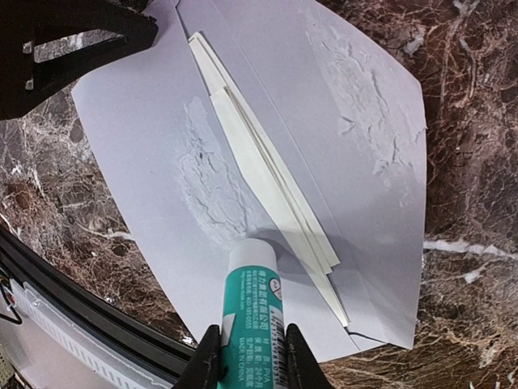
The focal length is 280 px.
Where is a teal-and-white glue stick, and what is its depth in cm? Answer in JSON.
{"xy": [252, 332], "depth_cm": 7.9}
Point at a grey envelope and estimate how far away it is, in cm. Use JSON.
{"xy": [335, 103], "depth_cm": 10.5}
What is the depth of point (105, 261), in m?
0.176
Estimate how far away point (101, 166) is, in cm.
15.7
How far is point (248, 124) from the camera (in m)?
0.119
